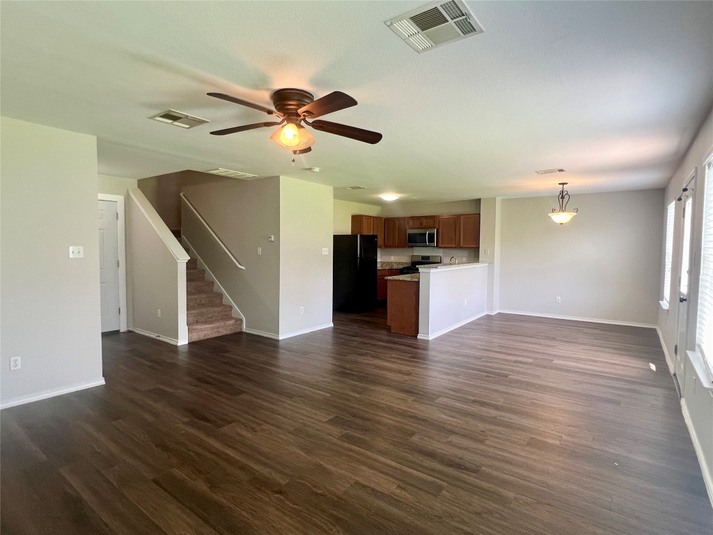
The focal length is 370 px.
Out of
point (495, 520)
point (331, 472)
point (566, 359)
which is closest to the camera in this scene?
point (495, 520)

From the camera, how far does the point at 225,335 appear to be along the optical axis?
5832 millimetres

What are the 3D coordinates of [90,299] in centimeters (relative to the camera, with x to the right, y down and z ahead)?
(-260, 31, 362)

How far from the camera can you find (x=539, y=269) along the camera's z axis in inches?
296

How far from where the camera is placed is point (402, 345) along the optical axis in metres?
5.30

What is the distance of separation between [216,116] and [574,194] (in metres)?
6.70

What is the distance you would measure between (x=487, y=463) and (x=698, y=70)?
8.66 ft

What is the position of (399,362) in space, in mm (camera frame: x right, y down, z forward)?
(525, 1164, 4539)

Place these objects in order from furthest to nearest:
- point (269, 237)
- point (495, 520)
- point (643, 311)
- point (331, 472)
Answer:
point (643, 311), point (269, 237), point (331, 472), point (495, 520)

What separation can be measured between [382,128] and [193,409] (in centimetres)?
290

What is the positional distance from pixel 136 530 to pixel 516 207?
779cm

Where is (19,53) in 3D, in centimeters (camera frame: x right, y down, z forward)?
(-181, -115, 200)

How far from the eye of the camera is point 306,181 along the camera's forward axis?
588 cm

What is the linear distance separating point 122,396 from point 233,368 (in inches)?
44.7

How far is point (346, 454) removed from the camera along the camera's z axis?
2531 mm

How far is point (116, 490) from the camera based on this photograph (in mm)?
2125

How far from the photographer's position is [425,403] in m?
3.34

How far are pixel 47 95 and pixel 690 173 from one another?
5.36 meters

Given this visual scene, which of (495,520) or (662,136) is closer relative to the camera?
(495,520)

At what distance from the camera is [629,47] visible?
6.07 feet

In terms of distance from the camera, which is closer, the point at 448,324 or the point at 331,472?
the point at 331,472

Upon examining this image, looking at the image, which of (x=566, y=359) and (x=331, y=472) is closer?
(x=331, y=472)

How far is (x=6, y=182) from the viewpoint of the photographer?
3072 mm
